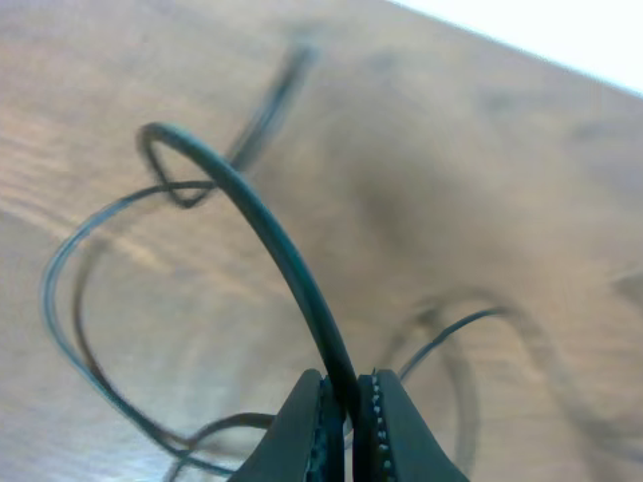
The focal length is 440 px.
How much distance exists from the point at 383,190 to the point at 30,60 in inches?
12.33

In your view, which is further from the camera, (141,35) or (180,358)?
(141,35)

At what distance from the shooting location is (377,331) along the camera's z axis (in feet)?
1.077

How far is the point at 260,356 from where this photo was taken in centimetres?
31.0

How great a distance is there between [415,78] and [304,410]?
41.5cm

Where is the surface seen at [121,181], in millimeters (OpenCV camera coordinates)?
(-153, -46, 345)

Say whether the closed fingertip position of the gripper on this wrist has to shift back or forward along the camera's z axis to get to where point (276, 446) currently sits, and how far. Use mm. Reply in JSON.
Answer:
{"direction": "back", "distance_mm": 32}

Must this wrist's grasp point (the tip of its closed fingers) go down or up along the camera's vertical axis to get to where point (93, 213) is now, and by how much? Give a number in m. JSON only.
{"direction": "up", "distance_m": 0.054}

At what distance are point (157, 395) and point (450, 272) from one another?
0.236m

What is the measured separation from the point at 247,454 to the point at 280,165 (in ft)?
0.723

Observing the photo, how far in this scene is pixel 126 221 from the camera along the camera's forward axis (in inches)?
13.12

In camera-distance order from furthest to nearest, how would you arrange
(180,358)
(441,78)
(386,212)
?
(441,78)
(386,212)
(180,358)

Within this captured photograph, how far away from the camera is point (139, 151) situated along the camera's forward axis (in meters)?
0.357

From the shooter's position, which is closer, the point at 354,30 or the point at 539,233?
the point at 539,233

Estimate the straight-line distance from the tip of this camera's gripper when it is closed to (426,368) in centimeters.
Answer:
24.7

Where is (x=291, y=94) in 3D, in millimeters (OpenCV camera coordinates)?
(-27, -134, 399)

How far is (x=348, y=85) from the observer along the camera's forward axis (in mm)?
413

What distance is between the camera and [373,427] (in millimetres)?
75

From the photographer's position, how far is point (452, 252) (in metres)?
0.362

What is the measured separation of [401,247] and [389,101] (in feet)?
0.491

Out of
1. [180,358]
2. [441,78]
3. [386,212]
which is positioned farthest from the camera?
[441,78]

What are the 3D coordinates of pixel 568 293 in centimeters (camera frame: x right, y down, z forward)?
(21.5, 4.6, 36.3)

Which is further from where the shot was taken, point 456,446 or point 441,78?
point 441,78

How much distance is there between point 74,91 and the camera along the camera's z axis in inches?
14.51

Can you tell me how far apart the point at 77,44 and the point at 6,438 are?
1.019 ft

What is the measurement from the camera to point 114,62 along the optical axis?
38.5 centimetres

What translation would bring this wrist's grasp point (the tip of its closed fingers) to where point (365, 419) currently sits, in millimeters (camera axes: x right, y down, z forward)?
(3, -1, -15)
